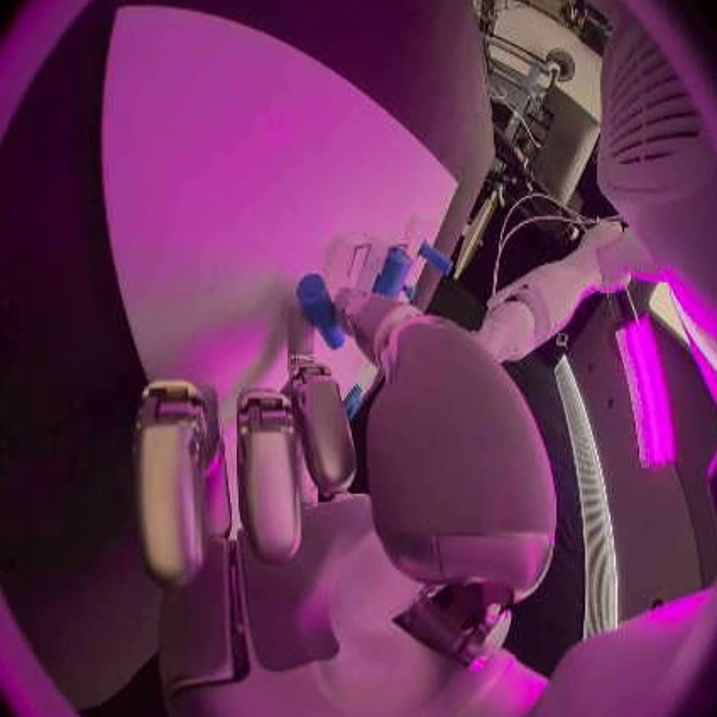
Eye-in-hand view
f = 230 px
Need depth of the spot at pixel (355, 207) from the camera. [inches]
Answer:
5.0 in
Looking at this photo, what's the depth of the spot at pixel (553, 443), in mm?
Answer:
1547 mm
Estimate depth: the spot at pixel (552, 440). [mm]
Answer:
1563 mm
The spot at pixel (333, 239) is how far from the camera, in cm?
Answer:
12.7 cm
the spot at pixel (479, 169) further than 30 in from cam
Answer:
nope
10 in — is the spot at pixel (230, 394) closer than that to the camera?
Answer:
yep
